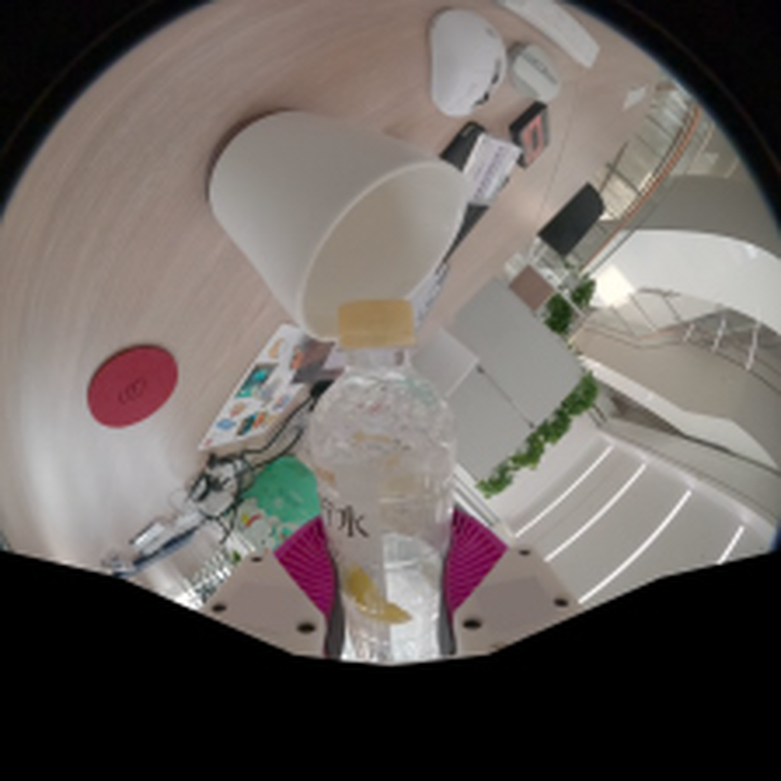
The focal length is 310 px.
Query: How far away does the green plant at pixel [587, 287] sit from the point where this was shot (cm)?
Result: 259.5 cm
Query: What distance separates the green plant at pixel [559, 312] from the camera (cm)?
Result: 276.9 cm
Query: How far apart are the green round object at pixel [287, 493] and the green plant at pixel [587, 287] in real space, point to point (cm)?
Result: 329.9 cm
